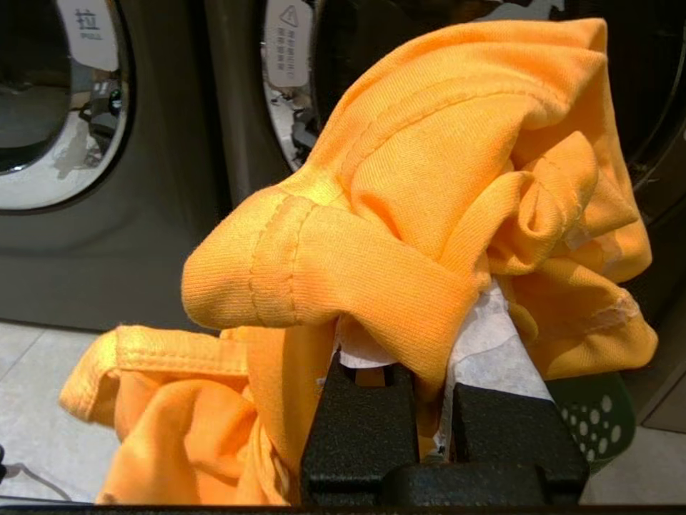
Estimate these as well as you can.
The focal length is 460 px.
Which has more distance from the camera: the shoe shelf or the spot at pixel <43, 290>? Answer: No shoe shelf in this image
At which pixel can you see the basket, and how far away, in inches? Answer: <592, 418>, 22.4 inches
